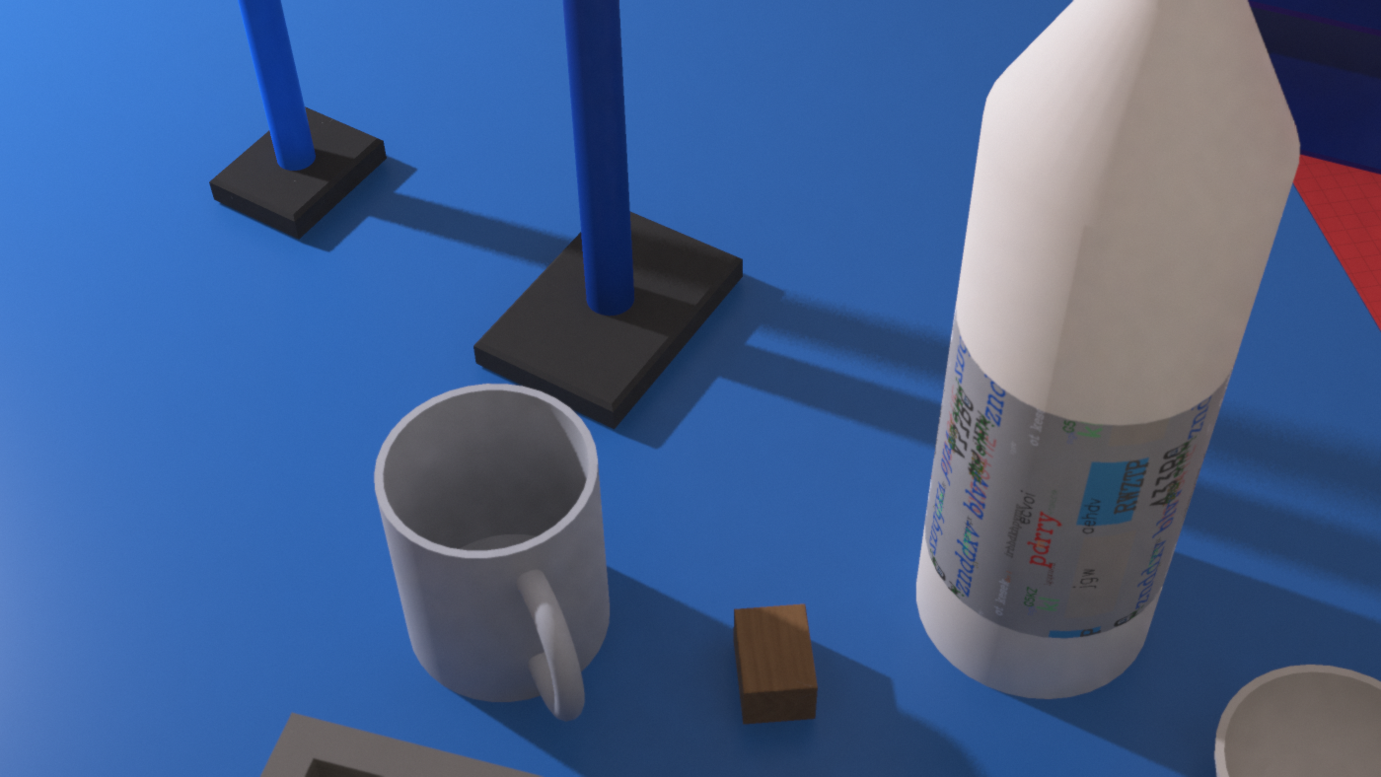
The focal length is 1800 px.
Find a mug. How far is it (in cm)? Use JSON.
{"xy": [491, 499], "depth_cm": 68.4}
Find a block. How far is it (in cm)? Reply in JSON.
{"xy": [774, 664], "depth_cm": 64.1}
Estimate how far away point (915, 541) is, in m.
0.702
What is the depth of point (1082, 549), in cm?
58.6
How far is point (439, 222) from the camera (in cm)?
82.4
